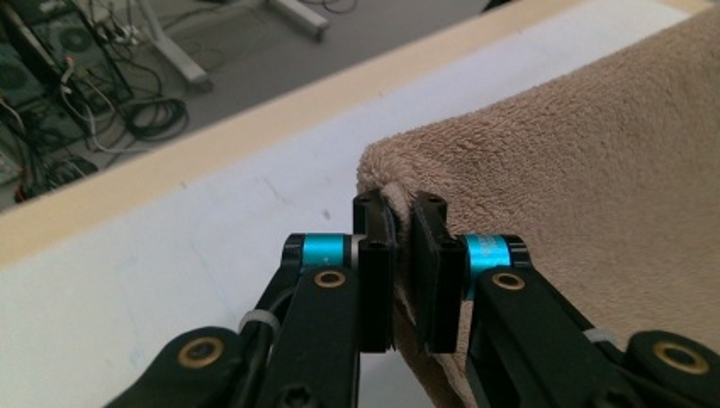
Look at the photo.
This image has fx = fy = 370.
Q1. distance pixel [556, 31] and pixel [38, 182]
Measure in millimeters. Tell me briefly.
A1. 1403 mm

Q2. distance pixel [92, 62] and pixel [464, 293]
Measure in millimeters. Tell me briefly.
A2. 1596 mm

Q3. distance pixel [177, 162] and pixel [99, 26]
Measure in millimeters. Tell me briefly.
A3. 1825 mm

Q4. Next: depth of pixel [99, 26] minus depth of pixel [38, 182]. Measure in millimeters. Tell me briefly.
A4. Approximately 524 mm.

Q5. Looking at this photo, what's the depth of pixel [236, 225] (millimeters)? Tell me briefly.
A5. The camera is 273 mm from pixel [236, 225].

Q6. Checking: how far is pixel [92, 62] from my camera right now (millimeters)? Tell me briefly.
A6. It's about 1261 mm away.

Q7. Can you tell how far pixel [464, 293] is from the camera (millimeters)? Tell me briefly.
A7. Roughly 81 mm from the viewpoint.

